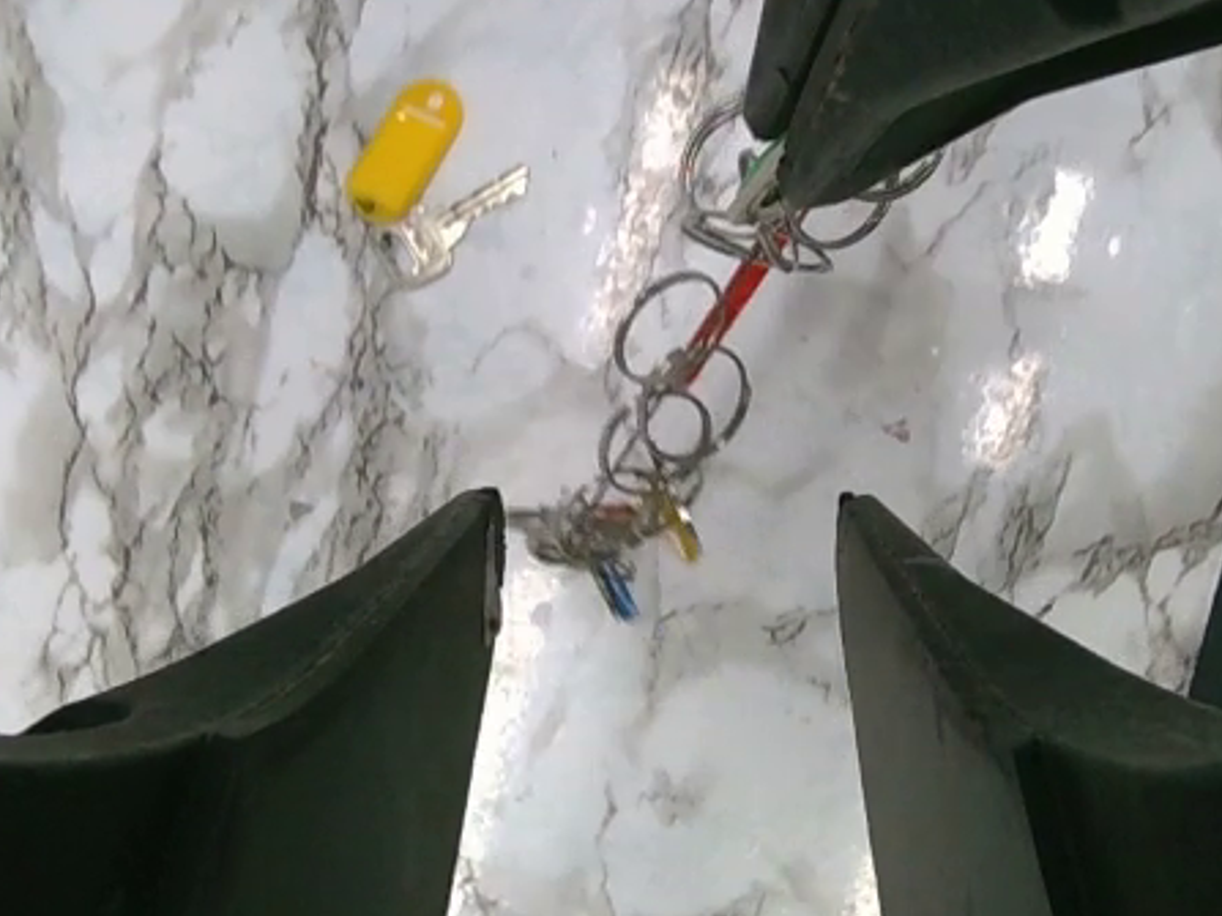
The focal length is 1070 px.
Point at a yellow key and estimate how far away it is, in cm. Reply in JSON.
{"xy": [408, 149], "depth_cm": 32.8}
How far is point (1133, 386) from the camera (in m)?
0.332
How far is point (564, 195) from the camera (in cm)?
33.3
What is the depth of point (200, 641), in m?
0.319
